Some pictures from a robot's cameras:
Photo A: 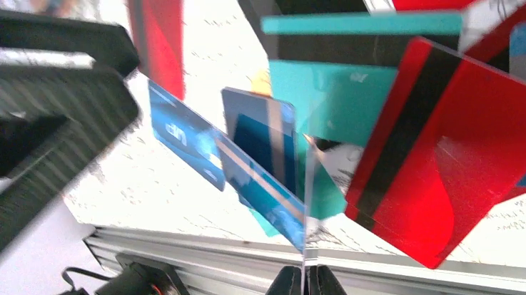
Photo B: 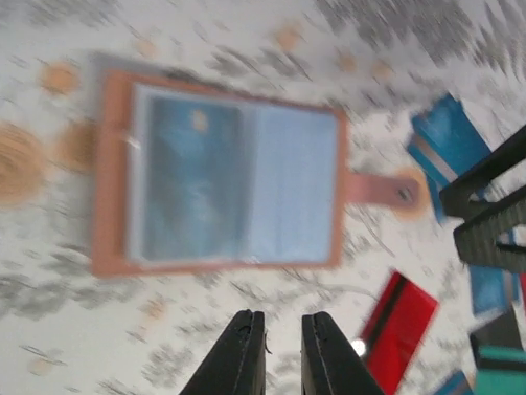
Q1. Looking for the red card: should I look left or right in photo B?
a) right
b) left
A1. a

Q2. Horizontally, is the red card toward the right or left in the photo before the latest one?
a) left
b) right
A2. b

